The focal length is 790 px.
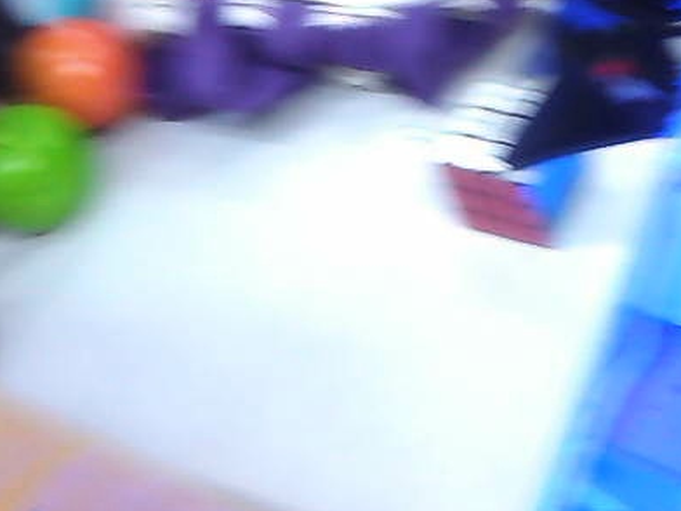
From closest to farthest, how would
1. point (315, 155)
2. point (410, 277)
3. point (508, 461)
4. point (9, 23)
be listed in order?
point (508, 461)
point (410, 277)
point (315, 155)
point (9, 23)

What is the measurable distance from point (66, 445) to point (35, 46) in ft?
0.864

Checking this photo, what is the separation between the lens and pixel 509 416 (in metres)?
0.351

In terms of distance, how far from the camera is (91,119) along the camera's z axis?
0.559 metres

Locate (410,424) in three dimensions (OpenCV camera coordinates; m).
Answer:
(0.033, 0.078, 0.367)

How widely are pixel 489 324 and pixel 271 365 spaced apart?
0.114 m

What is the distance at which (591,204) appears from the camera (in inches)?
15.54

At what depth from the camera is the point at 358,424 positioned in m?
0.377

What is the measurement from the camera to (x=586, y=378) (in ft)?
1.143

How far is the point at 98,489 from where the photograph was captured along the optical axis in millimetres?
405

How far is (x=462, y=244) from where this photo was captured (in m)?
0.411

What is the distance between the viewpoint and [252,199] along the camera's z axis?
485 mm

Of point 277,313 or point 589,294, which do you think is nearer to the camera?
point 589,294

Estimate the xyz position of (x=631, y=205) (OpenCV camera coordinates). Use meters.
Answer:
(0.147, -0.025, 0.385)

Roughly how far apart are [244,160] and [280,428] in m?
0.187

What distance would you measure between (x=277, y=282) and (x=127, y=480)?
122 millimetres

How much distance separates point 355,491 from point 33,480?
174mm

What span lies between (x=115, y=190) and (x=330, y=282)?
0.607ft

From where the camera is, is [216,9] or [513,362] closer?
[513,362]

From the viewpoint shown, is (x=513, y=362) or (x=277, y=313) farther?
(x=277, y=313)

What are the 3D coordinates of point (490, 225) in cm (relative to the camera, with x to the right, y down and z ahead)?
(7.8, -1.6, 40.2)

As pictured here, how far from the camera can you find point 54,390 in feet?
1.503

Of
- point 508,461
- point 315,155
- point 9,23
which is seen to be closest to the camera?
point 508,461
